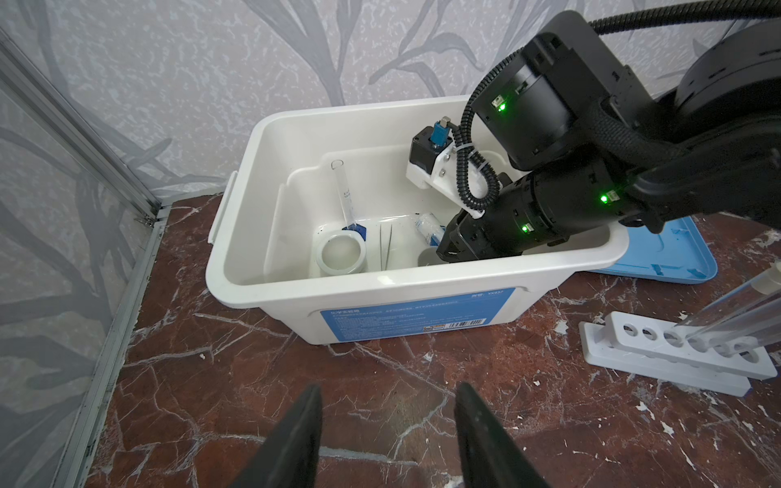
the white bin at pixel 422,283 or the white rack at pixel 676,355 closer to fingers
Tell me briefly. Closest is the white bin.
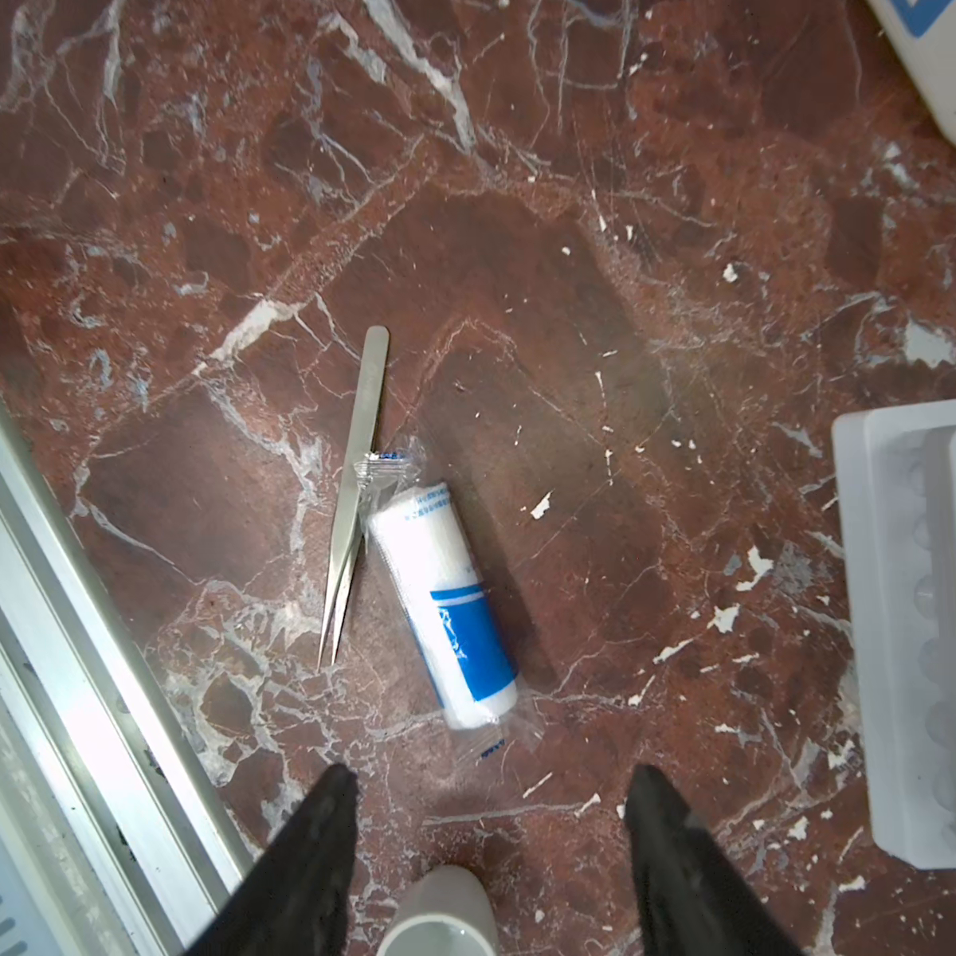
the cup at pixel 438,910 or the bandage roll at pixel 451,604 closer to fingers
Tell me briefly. Closest is the bandage roll.
